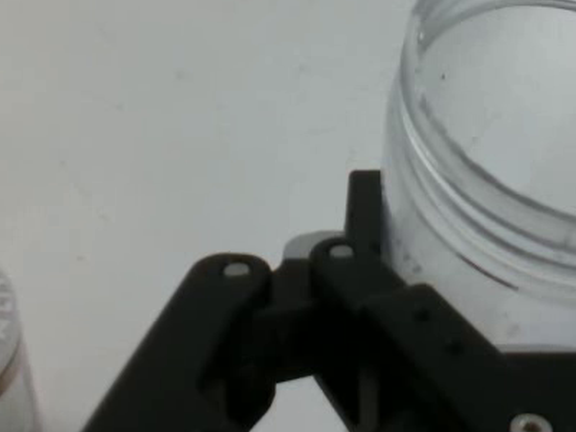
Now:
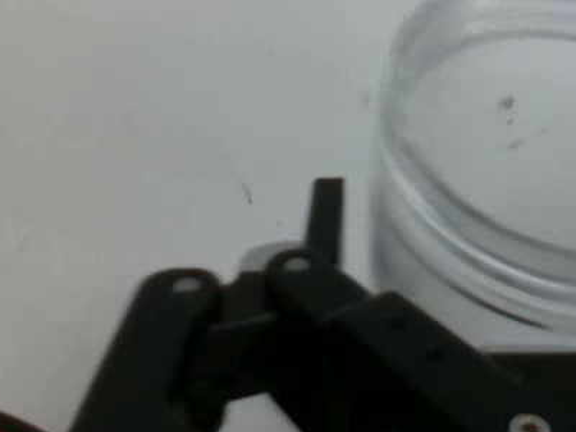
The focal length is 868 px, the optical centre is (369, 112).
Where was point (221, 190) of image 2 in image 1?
[319, 396]
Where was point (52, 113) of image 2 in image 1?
hidden
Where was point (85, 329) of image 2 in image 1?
out of view
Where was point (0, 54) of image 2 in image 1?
[158, 283]
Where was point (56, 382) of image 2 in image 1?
out of view
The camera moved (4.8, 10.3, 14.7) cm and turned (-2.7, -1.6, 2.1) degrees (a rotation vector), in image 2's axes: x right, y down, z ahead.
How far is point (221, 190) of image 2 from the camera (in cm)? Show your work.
Match in image 1: (319, 396)
Lens distortion: small
With the camera's turn undone = (319, 396) rotated by (2.7, 1.6, -2.1) degrees = (353, 352)
Shift in y = 352 - 190 = 162 px
Pixels from centre = 352 - 112 = 240 px
Depth = (focal length * move down - pixels from centre * move ahead) / shift = (868 * 10.3 - 240 * 14.7) / 162 = (8940.4 - 3528) / 162 = 5412.4 / 162 = 33.4 cm
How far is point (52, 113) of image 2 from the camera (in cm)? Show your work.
Match in image 1: hidden, so can't triangulate
Estimated depth ~ 34.7 cm
